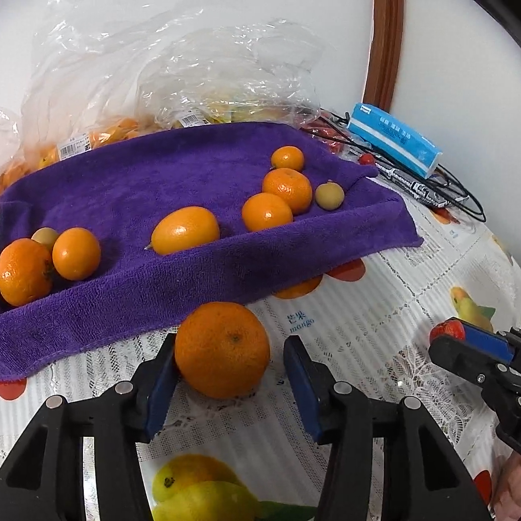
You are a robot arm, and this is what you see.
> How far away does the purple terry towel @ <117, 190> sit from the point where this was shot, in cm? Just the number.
21.1
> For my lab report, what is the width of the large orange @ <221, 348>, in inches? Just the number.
1.6
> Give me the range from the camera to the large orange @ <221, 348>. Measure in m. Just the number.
0.092
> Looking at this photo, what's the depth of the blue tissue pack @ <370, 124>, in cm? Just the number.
28.9
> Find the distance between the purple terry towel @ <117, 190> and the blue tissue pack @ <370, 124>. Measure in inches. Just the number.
14.8
